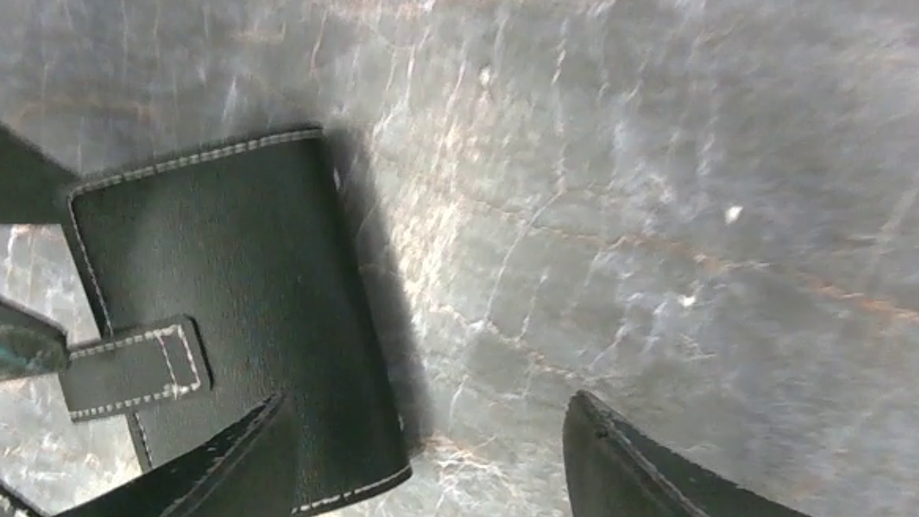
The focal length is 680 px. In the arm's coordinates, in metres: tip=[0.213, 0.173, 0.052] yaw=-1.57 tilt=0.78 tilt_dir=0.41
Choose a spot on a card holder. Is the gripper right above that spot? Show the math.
Card holder: pixel (230, 293)
Where the gripper would land: (496, 356)
Error right in the image ≈ -0.062 m
Error up in the image ≈ 0.019 m
Image right, in the arm's axes = (cos(yaw), sin(yaw)) = (cos(-1.57), sin(-1.57)) = (0.001, -1.000)
Image up, in the arm's axes = (-sin(yaw), cos(yaw)) = (1.000, 0.001)
Move = error right * image right + error up * image up = -0.062 * (0.001, -1.000) + 0.019 * (1.000, 0.001) = (0.019, 0.062) m
Target = tip + move = (0.213, 0.173) + (0.019, 0.062) = (0.232, 0.235) m
Length of the move = sqrt(0.019^2 + 0.062^2) = 0.065 m
Lined up (within 0.02 m)? 0.065 >= 0.02, so no
